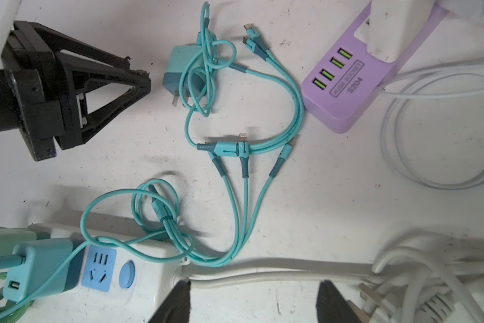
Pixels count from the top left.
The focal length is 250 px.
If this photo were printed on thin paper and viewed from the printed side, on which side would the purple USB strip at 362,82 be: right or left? right
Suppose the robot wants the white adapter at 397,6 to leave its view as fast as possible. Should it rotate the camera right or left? left
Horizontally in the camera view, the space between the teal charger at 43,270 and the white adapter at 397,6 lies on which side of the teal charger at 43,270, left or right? right
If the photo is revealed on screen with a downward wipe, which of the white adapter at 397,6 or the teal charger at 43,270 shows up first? the white adapter
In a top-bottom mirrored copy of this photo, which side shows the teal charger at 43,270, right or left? left
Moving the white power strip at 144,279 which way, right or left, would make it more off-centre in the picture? left
